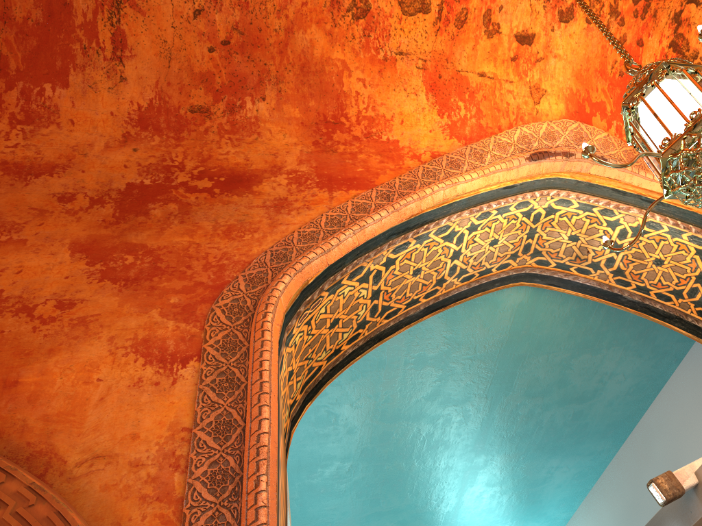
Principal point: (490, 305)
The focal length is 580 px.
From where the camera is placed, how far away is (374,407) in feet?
19.0

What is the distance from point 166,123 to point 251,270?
1270 millimetres

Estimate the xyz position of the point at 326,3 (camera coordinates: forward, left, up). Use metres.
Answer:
(3.64, 1.06, 1.88)

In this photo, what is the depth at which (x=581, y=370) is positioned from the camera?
621 cm

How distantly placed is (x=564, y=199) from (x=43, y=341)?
10.3ft

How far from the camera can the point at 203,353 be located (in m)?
2.46

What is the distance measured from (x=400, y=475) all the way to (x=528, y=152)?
4.52 m

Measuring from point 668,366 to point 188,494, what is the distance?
5.49 metres

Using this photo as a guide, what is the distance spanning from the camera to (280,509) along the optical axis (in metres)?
2.37

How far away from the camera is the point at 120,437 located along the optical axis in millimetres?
2159

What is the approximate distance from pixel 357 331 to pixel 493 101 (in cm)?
181

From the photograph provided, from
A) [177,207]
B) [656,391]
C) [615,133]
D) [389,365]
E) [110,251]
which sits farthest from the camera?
[656,391]

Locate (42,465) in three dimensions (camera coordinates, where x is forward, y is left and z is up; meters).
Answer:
(2.04, 1.56, -0.56)

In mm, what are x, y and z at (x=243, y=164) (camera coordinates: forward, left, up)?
(3385, 1456, 813)

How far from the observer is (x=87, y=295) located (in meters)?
2.56

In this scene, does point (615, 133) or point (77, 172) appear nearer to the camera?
point (77, 172)

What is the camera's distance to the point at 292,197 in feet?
10.8

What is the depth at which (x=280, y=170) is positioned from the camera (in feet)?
11.2

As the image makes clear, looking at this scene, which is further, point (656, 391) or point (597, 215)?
point (656, 391)

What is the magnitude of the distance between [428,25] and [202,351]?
8.48 ft

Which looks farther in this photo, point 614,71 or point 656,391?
point 656,391

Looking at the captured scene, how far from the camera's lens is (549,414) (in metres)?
6.76

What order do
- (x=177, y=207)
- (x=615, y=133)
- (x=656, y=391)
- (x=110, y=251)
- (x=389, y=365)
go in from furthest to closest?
(x=656, y=391)
(x=389, y=365)
(x=615, y=133)
(x=177, y=207)
(x=110, y=251)
